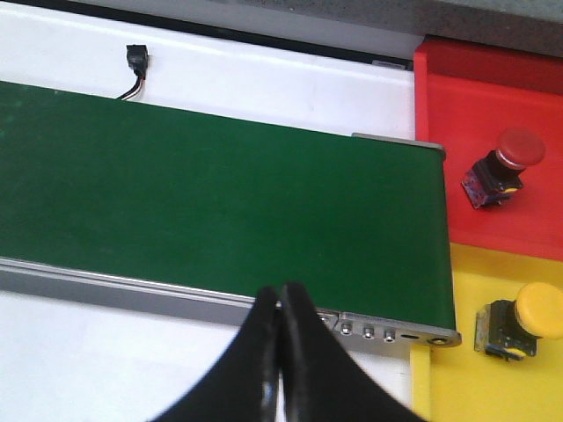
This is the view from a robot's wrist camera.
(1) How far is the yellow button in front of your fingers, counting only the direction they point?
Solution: 5.9 inches
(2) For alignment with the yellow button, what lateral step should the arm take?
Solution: 6.6 inches right
